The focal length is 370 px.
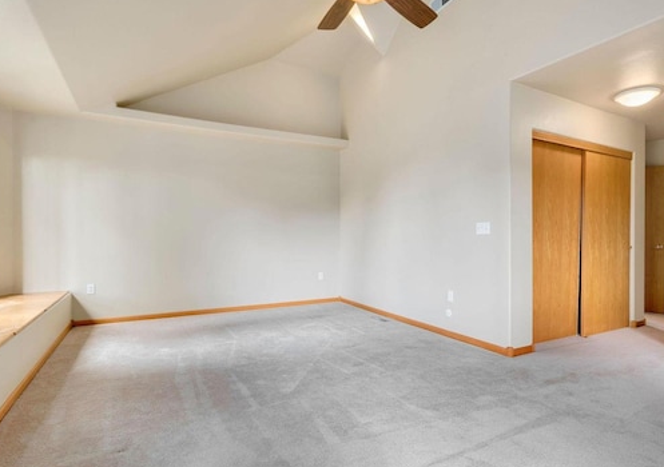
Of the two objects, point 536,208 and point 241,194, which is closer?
point 536,208

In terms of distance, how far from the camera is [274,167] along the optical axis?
625 cm

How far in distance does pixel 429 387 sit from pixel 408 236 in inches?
96.5

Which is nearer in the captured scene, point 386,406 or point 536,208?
point 386,406

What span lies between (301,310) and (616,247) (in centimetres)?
441

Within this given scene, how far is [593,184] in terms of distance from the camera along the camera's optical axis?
4118mm

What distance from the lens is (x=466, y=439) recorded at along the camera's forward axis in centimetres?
198

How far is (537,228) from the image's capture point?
3718mm

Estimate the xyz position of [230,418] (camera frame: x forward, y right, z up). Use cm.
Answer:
(238, -63, -118)

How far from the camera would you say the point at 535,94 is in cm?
361

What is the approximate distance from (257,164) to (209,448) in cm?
470

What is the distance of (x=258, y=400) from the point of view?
8.60 feet

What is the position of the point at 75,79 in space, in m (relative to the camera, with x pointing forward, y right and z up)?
(4.04, -2.51, 1.51)

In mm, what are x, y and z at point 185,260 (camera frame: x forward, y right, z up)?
(5651, -2108, -415)

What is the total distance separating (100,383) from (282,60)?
5.26 metres

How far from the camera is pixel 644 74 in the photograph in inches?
124

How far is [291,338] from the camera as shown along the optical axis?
4.27 metres

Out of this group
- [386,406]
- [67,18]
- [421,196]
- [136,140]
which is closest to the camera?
[386,406]

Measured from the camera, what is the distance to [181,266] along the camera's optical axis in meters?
5.63

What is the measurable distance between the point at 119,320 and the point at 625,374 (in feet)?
19.0

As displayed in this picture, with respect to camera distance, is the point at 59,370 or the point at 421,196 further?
the point at 421,196

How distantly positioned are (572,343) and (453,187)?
2.11m

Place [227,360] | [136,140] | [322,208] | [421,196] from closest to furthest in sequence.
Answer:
1. [227,360]
2. [421,196]
3. [136,140]
4. [322,208]
